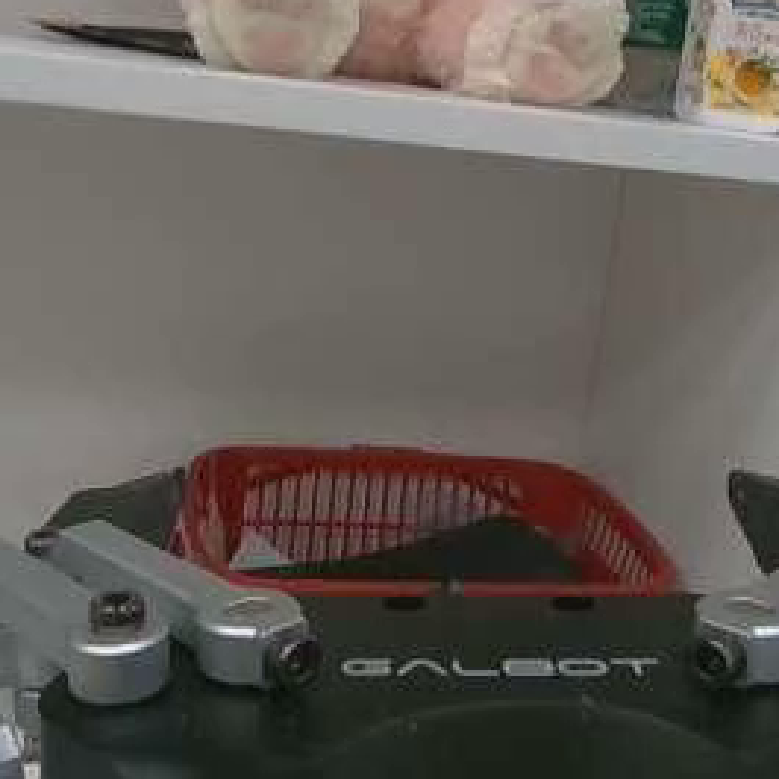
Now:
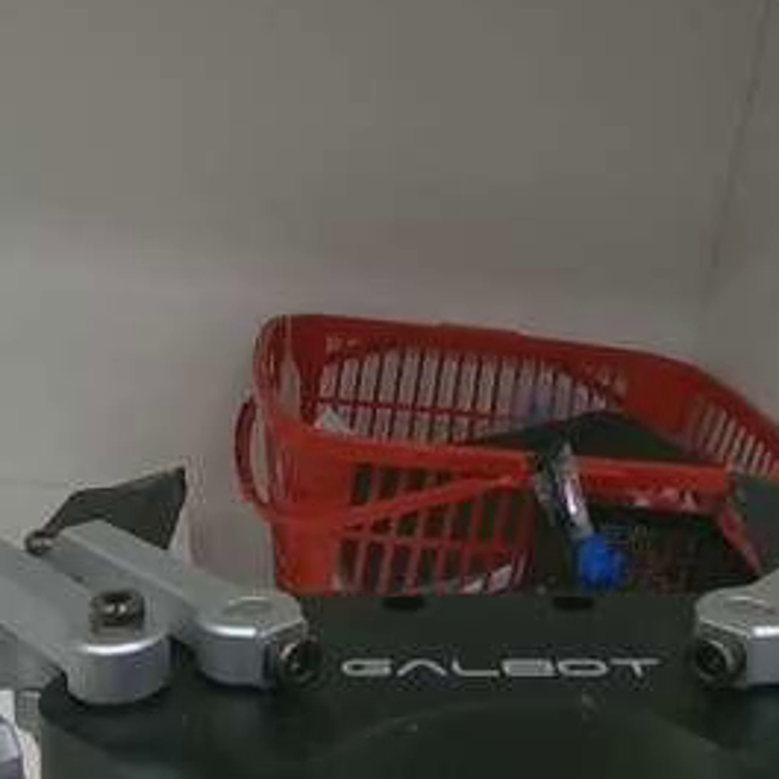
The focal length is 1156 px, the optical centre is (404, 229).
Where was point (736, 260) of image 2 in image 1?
[610, 377]
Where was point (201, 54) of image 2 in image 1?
[123, 221]
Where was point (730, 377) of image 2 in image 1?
[608, 483]
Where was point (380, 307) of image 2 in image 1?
[295, 434]
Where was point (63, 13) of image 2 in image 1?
out of view
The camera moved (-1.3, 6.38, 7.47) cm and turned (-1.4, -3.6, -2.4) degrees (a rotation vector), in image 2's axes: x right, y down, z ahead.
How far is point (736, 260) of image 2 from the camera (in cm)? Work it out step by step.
Match in image 1: (610, 377)
Lens distortion: small
Without the rotation = (610, 377) rotated by (1.4, 3.6, 2.4) degrees = (679, 360)
Disparity in y = 360 - 260 = 100 px
Pixels from centre = 360 - 229 = 131 px
Depth = (focal length · move down - pixels from centre · move ahead) / disparity = (1156 · 6.38 - 131 · 7.47) / 100 = (7375.28 - 978.57) / 100 = 6396.71 / 100 = 64.0 cm
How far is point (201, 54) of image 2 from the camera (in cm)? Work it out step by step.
Match in image 1: (123, 221)
Lens distortion: small
Without the rotation = (123, 221) rotated by (1.4, 3.6, 2.4) degrees = (200, 183)
Disparity in y = 183 - 54 = 129 px
Pixels from centre = 183 - 229 = -46 px
Depth = (focal length · move down - pixels from centre · move ahead) / disparity = (1156 · 6.38 - (-46) · 7.47) / 129 = (7375.28 - (-343.62)) / 129 = 7718.9 / 129 = 59.8 cm
